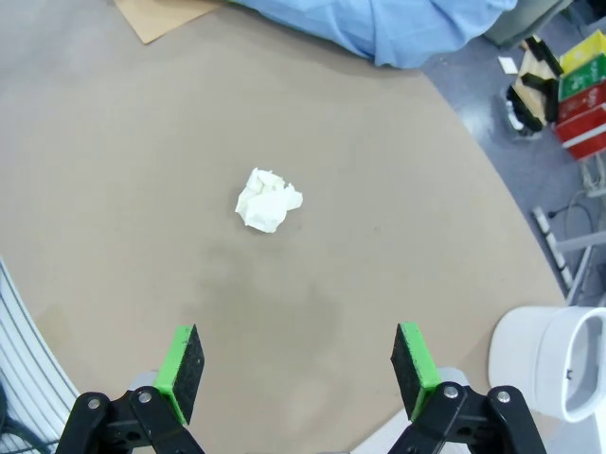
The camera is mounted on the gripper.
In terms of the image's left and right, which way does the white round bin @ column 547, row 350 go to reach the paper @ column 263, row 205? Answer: left
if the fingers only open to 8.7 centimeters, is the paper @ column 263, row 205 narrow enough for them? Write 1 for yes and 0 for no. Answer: 1
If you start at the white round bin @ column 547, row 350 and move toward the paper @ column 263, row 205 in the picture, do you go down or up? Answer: up
